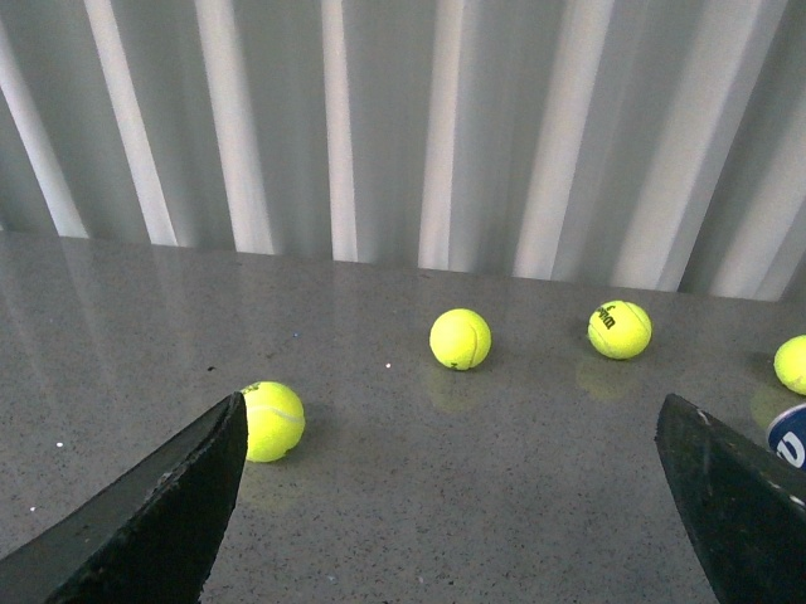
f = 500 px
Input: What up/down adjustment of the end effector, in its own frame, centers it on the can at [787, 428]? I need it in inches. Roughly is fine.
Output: down: 8 inches
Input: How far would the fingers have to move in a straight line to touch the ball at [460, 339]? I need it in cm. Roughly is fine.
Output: approx. 43 centimetres
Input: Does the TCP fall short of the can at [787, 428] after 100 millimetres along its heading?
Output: yes
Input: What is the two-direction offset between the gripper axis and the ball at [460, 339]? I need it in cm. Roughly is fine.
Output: right: 5 centimetres, down: 22 centimetres
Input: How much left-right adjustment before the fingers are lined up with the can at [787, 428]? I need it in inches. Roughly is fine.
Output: right: 12 inches
